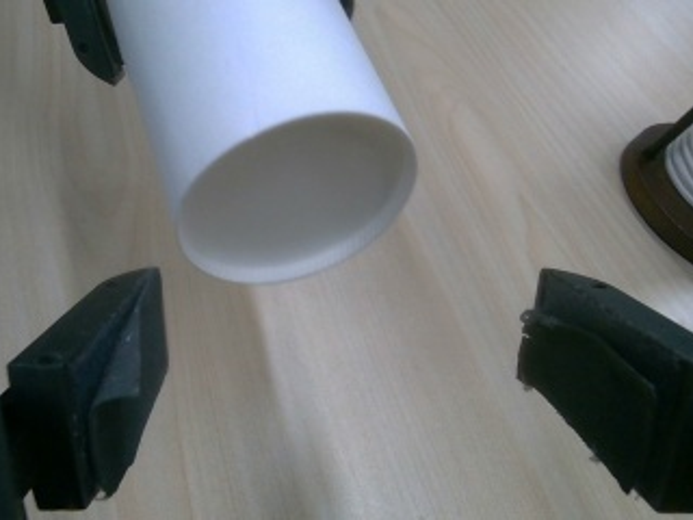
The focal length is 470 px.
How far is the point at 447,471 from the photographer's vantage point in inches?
6.59

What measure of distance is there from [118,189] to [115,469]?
0.144 m

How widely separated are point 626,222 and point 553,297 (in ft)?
0.662

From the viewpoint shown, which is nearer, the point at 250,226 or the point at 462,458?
the point at 250,226

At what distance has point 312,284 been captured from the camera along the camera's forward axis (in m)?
0.189

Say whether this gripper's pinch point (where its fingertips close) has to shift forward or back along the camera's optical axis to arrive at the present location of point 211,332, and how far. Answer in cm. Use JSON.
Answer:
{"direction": "forward", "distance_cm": 5.4}

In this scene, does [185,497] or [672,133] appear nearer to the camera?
[185,497]

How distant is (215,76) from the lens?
0.094 metres

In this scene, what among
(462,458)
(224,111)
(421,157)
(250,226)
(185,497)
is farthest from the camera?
(421,157)

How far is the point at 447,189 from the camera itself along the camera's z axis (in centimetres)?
23.7

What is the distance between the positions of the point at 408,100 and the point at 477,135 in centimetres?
4.2

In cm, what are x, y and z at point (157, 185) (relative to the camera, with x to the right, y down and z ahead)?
(-8.0, -3.2, 19.2)

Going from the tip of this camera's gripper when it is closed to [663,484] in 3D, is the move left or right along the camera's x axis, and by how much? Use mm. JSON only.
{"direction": "right", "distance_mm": 48}

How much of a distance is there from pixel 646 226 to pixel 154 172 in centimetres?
25.2

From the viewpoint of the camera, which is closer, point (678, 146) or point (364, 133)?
point (364, 133)

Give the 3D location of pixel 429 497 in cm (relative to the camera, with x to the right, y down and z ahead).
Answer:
(2.8, 8.0, 16.1)

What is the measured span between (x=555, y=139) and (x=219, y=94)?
24.2 cm

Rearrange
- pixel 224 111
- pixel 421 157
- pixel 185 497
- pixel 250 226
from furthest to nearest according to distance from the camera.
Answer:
pixel 421 157 > pixel 185 497 > pixel 250 226 > pixel 224 111

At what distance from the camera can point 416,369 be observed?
0.184 metres

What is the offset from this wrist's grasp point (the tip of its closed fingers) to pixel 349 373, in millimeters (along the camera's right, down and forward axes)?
(3, 35, 62)

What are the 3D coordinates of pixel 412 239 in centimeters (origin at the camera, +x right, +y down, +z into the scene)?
(2.9, -0.9, 21.5)

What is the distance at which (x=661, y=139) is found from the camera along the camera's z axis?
0.883 feet

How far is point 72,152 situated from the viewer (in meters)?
0.187

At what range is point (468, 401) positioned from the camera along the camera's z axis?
183 millimetres

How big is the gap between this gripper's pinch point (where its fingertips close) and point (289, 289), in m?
0.075

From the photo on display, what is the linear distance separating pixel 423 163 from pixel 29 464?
8.41 inches

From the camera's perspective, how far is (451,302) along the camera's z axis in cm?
20.4
